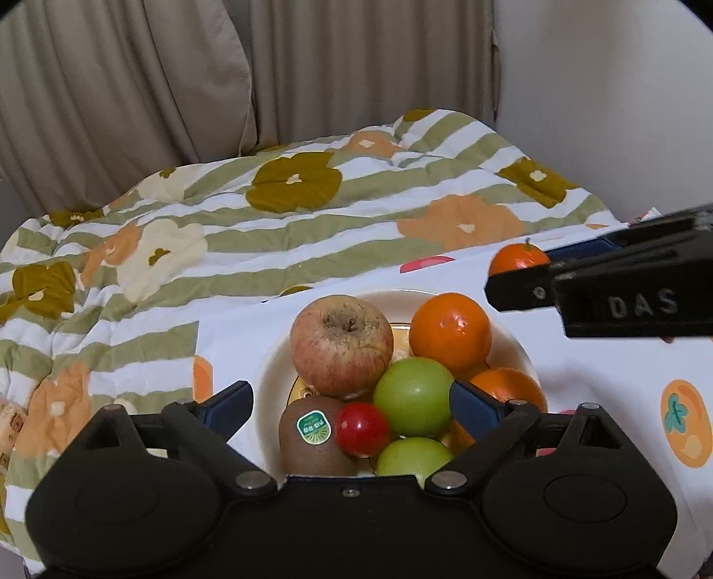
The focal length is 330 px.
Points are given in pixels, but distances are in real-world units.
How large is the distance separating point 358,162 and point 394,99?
23.53 inches

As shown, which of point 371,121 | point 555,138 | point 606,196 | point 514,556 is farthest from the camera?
point 371,121

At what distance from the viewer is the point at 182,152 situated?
0.988 m

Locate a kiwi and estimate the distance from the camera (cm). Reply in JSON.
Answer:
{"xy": [312, 439], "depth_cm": 18.1}

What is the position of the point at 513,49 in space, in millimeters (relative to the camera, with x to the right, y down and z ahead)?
(648, -1035, 903)

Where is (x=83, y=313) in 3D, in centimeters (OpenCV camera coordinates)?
(-62.7, 1.1, 59.0)

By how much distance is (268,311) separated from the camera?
1.066 feet

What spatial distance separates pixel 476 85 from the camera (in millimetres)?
1118

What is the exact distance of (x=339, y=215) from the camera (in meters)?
0.739

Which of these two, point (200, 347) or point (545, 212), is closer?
point (200, 347)

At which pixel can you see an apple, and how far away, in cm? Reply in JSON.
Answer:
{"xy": [341, 345], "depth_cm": 19.8}

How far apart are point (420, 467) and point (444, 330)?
94 millimetres

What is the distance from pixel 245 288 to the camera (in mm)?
624

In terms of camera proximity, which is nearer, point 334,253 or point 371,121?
point 334,253

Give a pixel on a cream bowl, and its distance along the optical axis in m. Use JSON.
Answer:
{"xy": [268, 383], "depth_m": 0.225}

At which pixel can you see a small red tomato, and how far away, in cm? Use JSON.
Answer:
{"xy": [362, 429], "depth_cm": 17.1}

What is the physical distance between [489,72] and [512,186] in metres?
0.753

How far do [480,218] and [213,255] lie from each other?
589 mm

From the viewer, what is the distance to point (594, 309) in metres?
0.072

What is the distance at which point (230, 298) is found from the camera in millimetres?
609

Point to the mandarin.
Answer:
(517,261)

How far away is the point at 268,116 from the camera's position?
0.997 metres
